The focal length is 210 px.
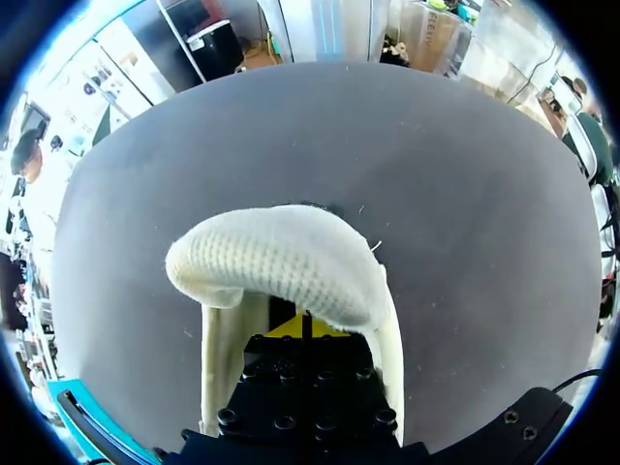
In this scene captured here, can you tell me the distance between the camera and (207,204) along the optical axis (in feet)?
0.56

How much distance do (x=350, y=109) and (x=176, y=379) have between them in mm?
324

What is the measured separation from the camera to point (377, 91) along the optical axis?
0.598 ft

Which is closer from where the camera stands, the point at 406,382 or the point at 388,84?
the point at 406,382

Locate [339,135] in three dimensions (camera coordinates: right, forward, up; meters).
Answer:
(0.029, 0.171, 0.094)

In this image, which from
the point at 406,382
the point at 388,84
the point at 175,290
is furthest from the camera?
the point at 388,84

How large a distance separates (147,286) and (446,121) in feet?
1.21

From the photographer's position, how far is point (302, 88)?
7.65 inches

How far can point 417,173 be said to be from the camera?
15.3 cm

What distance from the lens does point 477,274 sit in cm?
12.6

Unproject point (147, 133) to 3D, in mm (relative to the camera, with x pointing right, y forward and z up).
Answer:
(-261, 224, 170)

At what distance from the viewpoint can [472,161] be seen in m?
0.15

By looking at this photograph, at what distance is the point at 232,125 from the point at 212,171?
6.2 cm

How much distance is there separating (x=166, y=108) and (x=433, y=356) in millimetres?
474

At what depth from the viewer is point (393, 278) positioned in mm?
137

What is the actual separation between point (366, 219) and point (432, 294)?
7.8 cm

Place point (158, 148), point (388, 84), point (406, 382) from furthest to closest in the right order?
point (158, 148) > point (388, 84) > point (406, 382)

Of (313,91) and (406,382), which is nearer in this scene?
(406,382)

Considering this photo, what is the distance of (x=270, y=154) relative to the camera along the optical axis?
0.17m

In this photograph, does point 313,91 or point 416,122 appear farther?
point 313,91

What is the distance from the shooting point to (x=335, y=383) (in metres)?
0.06

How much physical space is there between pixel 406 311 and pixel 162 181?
274 mm

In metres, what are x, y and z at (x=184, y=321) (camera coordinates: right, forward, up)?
(-0.110, 0.147, -0.074)
